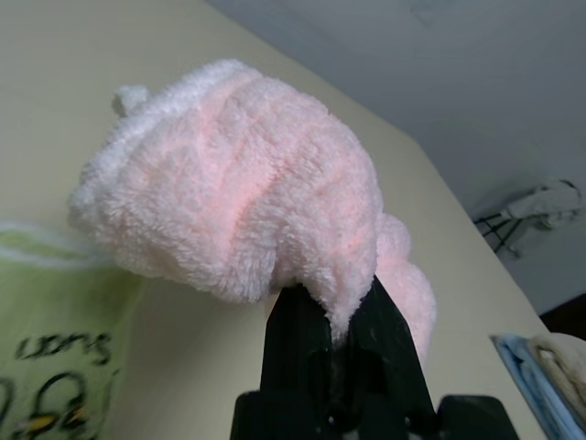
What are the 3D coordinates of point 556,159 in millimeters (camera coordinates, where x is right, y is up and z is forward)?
(1367, 344, 1859)

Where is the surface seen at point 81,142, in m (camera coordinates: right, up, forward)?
(-0.181, 0.071, 0.307)

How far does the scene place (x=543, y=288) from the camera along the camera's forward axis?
91.98 inches

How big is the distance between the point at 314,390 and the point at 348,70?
122.4cm

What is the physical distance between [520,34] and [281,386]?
1.552 meters

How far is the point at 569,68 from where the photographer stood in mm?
1391

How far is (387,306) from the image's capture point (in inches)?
3.37

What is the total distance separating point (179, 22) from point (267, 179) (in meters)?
0.638

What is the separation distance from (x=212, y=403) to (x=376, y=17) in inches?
44.56

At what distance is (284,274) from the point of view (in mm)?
89

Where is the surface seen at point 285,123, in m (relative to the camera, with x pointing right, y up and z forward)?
(-0.002, 0.027, 0.095)

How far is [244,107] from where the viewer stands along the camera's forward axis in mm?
95

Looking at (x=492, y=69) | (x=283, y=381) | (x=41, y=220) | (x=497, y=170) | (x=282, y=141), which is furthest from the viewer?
(x=497, y=170)

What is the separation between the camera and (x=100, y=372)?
0.553ft

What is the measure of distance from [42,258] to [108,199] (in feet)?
0.398

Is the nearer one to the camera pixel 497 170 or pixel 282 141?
pixel 282 141

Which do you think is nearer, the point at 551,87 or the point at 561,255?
the point at 551,87

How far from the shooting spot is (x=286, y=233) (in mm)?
87

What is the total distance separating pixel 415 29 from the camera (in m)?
1.112

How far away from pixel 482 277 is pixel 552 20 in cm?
105.4

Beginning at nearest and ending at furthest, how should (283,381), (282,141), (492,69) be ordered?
(283,381) → (282,141) → (492,69)

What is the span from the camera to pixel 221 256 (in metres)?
0.085

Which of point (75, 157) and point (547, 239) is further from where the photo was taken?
point (547, 239)
